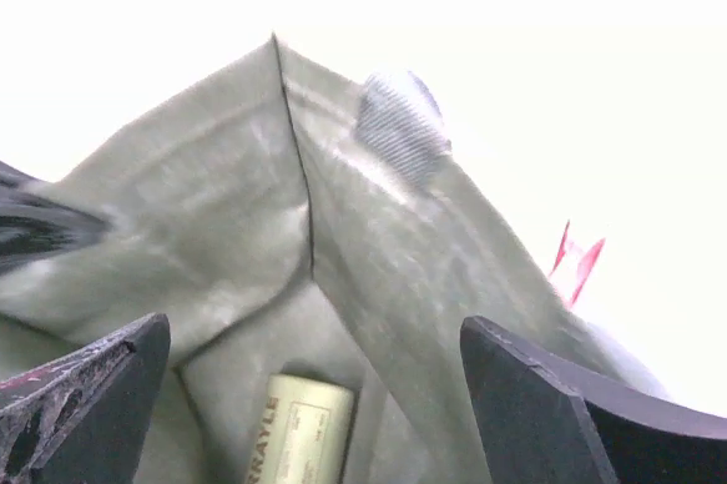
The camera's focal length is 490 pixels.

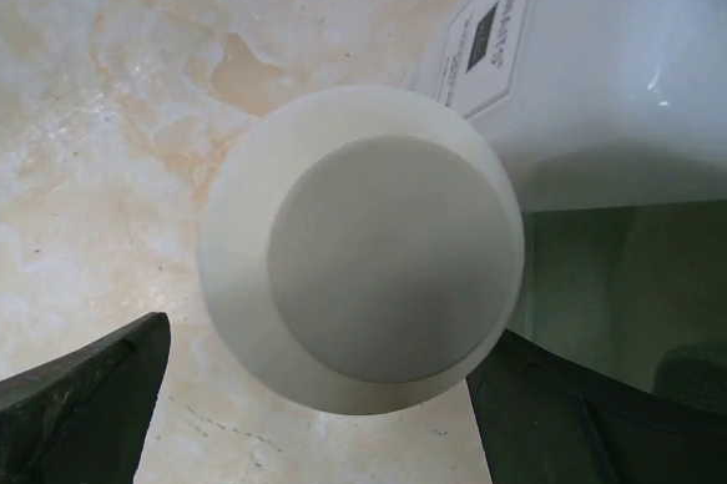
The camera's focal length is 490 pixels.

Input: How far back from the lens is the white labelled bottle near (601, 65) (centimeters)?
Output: About 8.4 centimeters.
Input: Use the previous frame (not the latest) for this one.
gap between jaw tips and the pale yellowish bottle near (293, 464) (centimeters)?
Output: The pale yellowish bottle near (293, 464) is 22.2 centimeters away.
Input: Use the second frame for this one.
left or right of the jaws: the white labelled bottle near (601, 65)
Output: Right!
